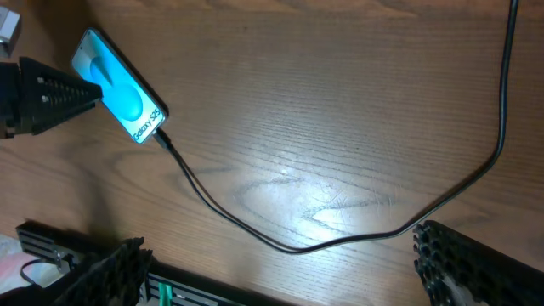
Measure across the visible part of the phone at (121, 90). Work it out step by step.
Real size: about 14.4 cm
Edges: (80, 42), (155, 130)
Apparent size = sqrt((155 - 80)^2 + (130 - 42)^2) = 116 px
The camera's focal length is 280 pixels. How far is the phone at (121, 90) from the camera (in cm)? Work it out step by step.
Distance = focal length * real size / apparent size = 280 * 14.4 / 116 = 34.8 cm
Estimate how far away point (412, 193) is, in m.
0.290
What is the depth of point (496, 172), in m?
0.259
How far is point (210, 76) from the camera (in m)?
0.317
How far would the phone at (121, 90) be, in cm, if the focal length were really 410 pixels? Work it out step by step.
Distance = focal length * real size / apparent size = 410 * 14.4 / 116 = 50.9 cm
